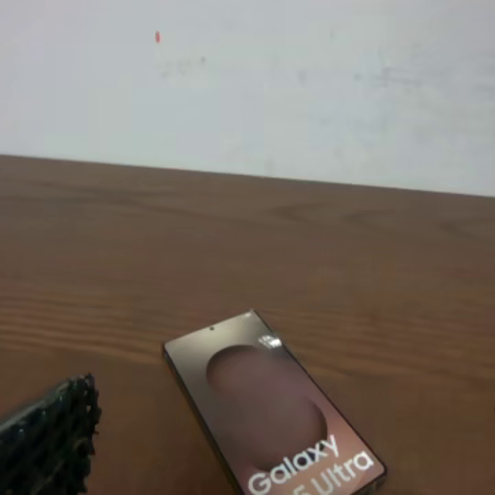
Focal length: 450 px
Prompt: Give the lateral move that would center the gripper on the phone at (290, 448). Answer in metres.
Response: left 0.012

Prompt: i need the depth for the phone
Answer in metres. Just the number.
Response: 0.259

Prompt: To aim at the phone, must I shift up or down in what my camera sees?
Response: down

